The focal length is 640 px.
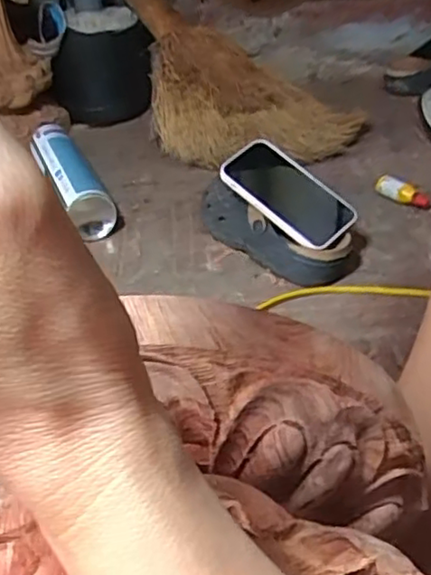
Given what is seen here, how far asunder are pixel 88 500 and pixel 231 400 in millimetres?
129

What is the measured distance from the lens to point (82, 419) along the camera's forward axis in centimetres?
12.8

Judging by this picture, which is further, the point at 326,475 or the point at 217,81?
the point at 217,81

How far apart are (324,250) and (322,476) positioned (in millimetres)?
457

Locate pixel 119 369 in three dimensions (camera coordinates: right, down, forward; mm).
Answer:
(-20, 17, 131)

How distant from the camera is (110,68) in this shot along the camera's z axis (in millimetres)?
1069

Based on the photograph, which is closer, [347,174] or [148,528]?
[148,528]

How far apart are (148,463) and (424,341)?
0.892 feet

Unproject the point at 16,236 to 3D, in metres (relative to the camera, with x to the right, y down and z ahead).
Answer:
(-0.036, -0.009, 0.115)

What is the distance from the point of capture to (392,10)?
4.108 ft

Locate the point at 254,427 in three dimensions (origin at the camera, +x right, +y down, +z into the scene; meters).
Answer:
(0.015, 0.056, 0.256)

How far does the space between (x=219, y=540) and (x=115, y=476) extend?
0.087ft

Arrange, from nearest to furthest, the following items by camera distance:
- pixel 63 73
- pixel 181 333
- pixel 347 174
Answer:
pixel 181 333, pixel 347 174, pixel 63 73

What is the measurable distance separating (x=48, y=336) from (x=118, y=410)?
2.2cm

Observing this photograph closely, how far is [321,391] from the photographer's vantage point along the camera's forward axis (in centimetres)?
26.2

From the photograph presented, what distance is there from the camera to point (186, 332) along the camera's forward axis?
252mm

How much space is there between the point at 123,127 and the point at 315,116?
1.066 ft

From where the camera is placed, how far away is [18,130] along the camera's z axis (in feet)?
3.26

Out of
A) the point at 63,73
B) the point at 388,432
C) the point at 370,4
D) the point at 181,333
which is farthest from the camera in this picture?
the point at 370,4

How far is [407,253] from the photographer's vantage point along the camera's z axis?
0.79 metres

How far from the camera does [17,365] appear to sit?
120mm

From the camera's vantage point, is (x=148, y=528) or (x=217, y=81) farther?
(x=217, y=81)

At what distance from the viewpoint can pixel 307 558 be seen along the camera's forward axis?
21.4 cm
